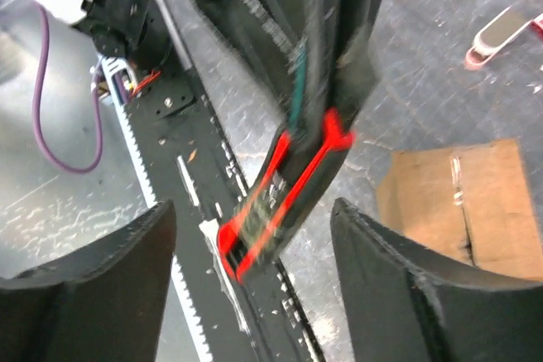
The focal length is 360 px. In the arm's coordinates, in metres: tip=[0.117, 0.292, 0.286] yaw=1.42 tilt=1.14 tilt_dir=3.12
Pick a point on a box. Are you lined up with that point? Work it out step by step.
Box: at (454, 196)
Going straight down, the gripper lands at: (267, 210)
Error right in the picture ≈ 0.102 m
Error up in the picture ≈ 0.014 m
Picture right, in the arm's axes = (cos(yaw), sin(yaw)) = (cos(1.42), sin(1.42)) = (0.150, 0.989)
Picture up, in the arm's axes = (-sin(yaw), cos(yaw)) = (-0.989, 0.150)
Move = error right * picture right + error up * picture up = 0.102 * (0.150, 0.989) + 0.014 * (-0.989, 0.150) = (0.001, 0.103) m
Target = tip + move = (0.117, 0.292) + (0.001, 0.103) = (0.118, 0.395) m
Length of the move = sqrt(0.001^2 + 0.103^2) = 0.103 m
Lined up (within 0.02 m)? 0.103 >= 0.02, so no
